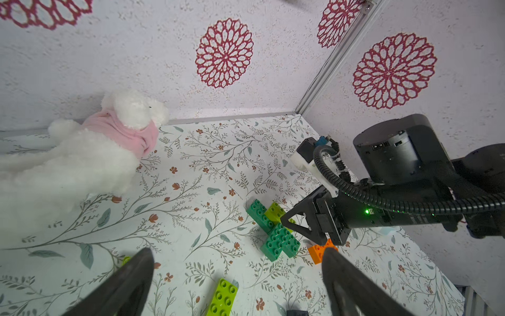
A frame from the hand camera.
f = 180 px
Question: gripper goes 100 millimetres forward, fingertips past the orange lego brick seen at (316, 250)? Reply YES or NO.
Answer: NO

Question: Compared to the orange lego brick seen at (316, 250), is the lime green brick seen at (223, 303) more to the left or to the right in this photo?
Answer: left

Question: Is 47 millimetres forward too far, in the sense that the gripper's fingertips would go past the lime green brick seen at (223, 303)? Reply YES or NO.
Answer: NO

Question: Gripper should back off from the lime green brick seen at (223, 303). Down or up in the image?
Answer: up

Question: Relative to the photo, should the orange lego brick seen at (316, 250) be pushed down or up so it arrives at the lime green brick seen at (223, 303)?
Answer: down

